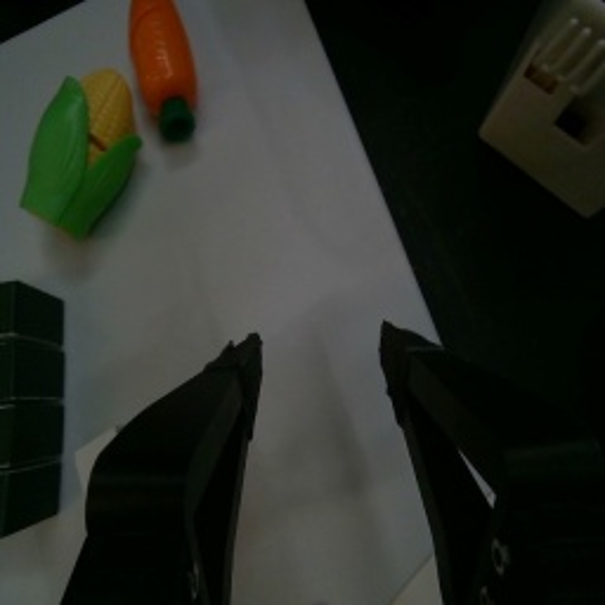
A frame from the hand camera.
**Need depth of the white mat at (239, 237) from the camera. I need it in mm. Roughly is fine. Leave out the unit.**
223

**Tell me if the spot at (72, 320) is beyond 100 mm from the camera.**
Yep.

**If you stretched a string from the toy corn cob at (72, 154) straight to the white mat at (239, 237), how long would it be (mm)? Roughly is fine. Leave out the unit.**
93

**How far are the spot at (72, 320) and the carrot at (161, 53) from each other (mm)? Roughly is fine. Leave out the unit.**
128

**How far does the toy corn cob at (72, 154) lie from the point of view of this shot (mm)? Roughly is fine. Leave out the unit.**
194

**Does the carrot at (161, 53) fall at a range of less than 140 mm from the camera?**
Nope.

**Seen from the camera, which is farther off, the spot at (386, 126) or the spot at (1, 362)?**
spot at (386, 126)

